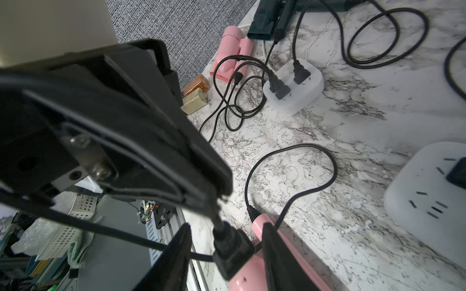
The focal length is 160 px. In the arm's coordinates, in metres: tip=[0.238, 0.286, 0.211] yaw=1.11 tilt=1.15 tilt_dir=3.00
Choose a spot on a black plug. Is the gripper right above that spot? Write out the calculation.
Black plug: pixel (301, 73)
Spot straight below the gripper: (308, 248)
Error right in the picture ~ 0.065 m (measured in the arm's xy plane; from this camera angle, the point appears left of the landing spot)
Error up in the picture ~ 0.256 m
Picture right, in the arm's axes = (cos(yaw), sin(yaw)) = (cos(1.11), sin(1.11)) = (0.445, 0.896)
Picture up, in the arm's axes = (-sin(yaw), cos(yaw)) = (-0.896, 0.445)
Move = error right * picture right + error up * picture up = 0.065 * (0.445, 0.896) + 0.256 * (-0.896, 0.445) = (-0.200, 0.172) m
Goal = tip + move = (0.238, 0.286) + (-0.200, 0.172) = (0.038, 0.458) m
Length of the move = sqrt((-0.200)**2 + 0.172**2) = 0.264 m
Lined up (within 0.02 m)? 0.264 >= 0.02, so no
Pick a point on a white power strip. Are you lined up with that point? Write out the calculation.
White power strip: pixel (418, 205)
Spot straight below the gripper: (308, 248)
Error right in the picture ~ 0.123 m
Error up in the picture ~ 0.033 m
Picture right, in the arm's axes = (cos(yaw), sin(yaw)) = (cos(1.11), sin(1.11)) = (0.445, 0.896)
Picture up, in the arm's axes = (-sin(yaw), cos(yaw)) = (-0.896, 0.445)
Move = error right * picture right + error up * picture up = 0.123 * (0.445, 0.896) + 0.033 * (-0.896, 0.445) = (0.025, 0.125) m
Goal = tip + move = (0.238, 0.286) + (0.025, 0.125) = (0.263, 0.411) m
Length of the move = sqrt(0.025**2 + 0.125**2) = 0.127 m
Lined up (within 0.02 m)? 0.127 >= 0.02, so no
